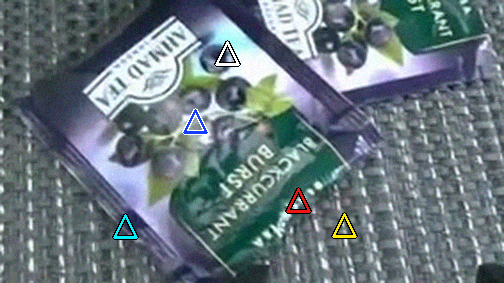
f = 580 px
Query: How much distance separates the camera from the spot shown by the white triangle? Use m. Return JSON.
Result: {"result_m": 0.175}
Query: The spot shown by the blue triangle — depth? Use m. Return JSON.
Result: {"result_m": 0.167}
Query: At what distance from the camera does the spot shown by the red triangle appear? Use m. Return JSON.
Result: {"result_m": 0.157}
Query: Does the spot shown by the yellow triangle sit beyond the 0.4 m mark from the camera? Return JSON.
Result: {"result": false}
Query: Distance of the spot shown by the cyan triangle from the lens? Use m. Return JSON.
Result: {"result_m": 0.155}
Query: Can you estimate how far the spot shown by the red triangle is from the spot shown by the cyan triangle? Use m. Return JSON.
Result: {"result_m": 0.046}
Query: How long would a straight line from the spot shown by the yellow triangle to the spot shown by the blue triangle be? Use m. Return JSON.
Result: {"result_m": 0.051}
